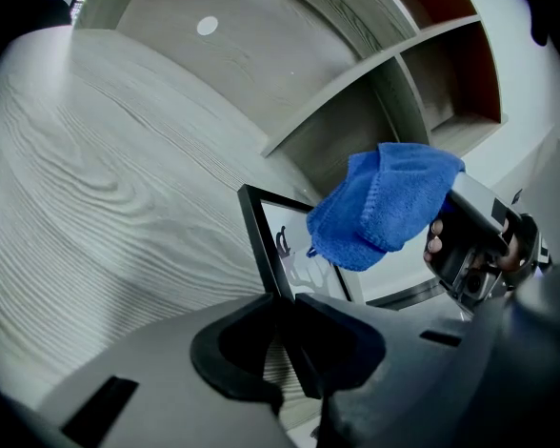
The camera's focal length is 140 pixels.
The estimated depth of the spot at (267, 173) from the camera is 21 centimeters.
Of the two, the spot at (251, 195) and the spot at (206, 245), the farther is the spot at (251, 195).
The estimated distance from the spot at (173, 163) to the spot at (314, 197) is 29 centimeters.
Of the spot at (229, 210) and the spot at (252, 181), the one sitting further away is the spot at (252, 181).
